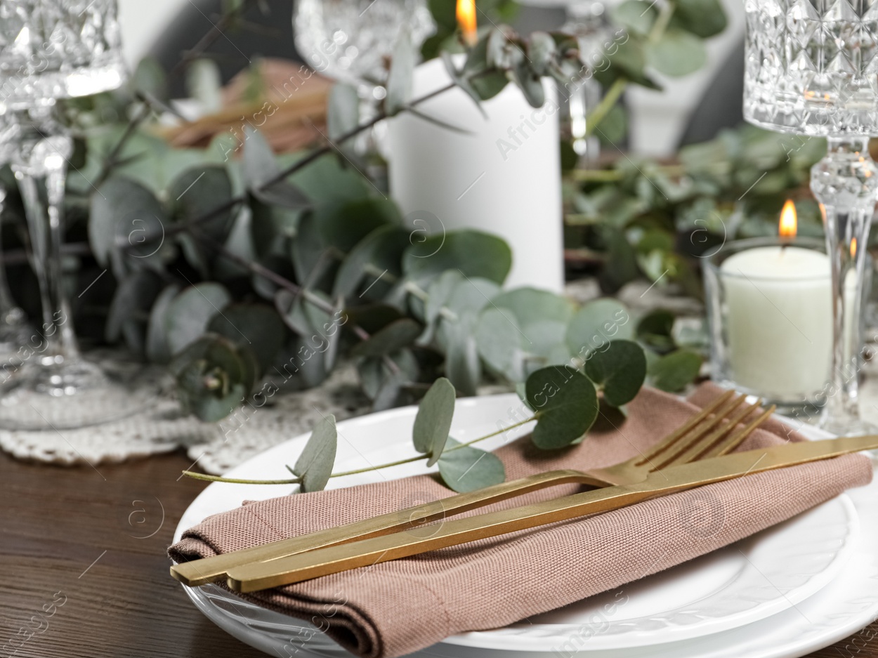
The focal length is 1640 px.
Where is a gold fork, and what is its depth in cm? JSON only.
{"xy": [629, 472], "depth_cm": 60.0}
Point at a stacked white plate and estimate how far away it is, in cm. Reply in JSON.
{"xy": [631, 620], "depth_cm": 52.1}
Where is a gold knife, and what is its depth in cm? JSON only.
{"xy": [544, 513], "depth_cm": 54.7}
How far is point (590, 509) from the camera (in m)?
0.560
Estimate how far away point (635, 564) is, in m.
0.537
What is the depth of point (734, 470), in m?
0.590
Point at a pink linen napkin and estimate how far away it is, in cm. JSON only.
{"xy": [534, 553], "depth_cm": 52.7}
